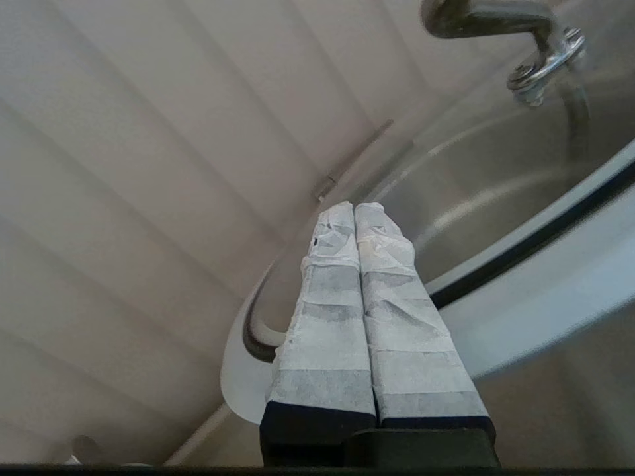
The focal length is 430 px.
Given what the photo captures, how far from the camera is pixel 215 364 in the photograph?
470 mm

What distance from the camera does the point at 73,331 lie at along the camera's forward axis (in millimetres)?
387

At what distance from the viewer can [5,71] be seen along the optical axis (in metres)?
0.307

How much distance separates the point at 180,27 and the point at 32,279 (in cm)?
24.3

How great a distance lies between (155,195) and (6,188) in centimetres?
10.9

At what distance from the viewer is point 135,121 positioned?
356 millimetres

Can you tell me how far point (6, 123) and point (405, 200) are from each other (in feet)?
1.072

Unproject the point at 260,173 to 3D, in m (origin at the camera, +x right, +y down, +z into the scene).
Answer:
(-0.056, -0.063, 0.422)

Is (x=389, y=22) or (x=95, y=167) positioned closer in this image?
(x=95, y=167)

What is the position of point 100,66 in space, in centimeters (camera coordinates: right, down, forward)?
(-16.8, -13.3, 33.1)

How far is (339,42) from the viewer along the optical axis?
41.2 centimetres

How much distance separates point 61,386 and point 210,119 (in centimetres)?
28.5

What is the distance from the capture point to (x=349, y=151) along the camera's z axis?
458mm

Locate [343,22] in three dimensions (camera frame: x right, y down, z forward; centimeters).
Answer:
(2.5, -20.4, 40.6)

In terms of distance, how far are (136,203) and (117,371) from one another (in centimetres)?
17.1

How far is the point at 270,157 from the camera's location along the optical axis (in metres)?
0.420

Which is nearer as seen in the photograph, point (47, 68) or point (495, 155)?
point (47, 68)

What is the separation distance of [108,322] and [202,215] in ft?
0.436

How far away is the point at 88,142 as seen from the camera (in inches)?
13.57

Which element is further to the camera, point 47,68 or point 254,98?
point 254,98

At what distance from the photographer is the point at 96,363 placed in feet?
1.335
